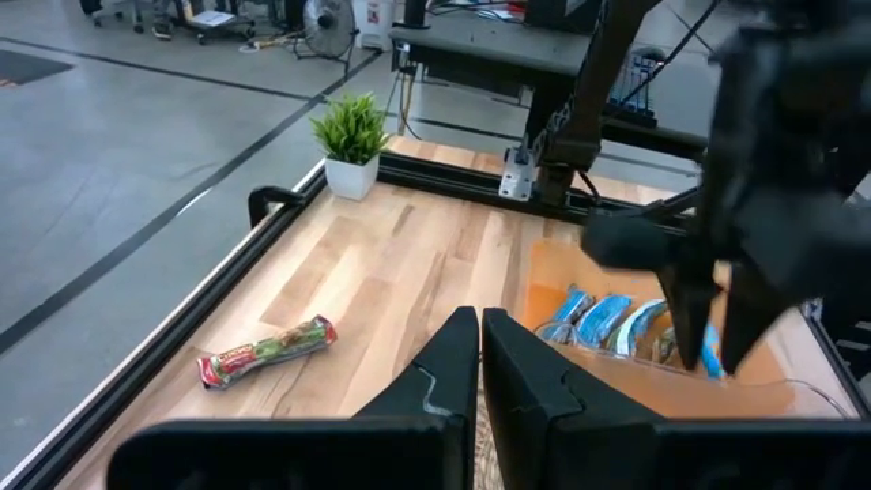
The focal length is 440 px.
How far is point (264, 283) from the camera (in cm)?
54.2
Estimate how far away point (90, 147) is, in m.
2.268
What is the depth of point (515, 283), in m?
0.588
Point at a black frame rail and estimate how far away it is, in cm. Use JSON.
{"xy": [442, 178], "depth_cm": 75.6}
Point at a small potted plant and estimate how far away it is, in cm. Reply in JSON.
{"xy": [349, 129], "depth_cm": 63.0}
